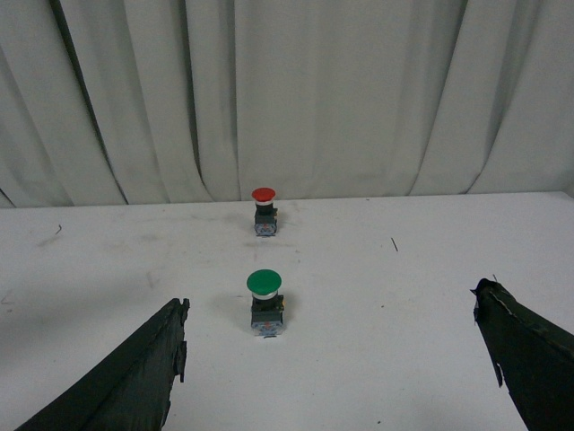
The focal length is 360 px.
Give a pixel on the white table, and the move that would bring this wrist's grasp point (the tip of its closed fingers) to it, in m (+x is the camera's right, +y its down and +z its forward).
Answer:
[404, 296], offset (0.147, 0.080, 0.374)

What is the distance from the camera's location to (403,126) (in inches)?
24.58

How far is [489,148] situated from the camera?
0.646 m

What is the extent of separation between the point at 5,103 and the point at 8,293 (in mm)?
323

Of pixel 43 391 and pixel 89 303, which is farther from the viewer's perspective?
pixel 89 303

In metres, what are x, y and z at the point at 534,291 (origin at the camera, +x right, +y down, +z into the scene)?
(0.333, 0.096, 0.477)

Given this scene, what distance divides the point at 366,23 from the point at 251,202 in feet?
1.206

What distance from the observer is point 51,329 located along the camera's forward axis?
1.455 ft

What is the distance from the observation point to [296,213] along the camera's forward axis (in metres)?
0.670

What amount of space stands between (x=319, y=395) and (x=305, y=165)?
415 millimetres

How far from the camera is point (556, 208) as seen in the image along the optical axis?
2.169 ft

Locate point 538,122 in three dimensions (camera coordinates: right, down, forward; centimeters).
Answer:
(43.4, -16.9, 61.1)

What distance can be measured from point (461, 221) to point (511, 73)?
0.826 ft

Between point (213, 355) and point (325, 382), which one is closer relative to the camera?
point (325, 382)

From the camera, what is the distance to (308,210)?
26.73 inches

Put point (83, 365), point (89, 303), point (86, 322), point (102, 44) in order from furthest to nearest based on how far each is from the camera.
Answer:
point (102, 44)
point (89, 303)
point (86, 322)
point (83, 365)

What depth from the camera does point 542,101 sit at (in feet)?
1.929

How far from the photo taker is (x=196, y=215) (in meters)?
0.675
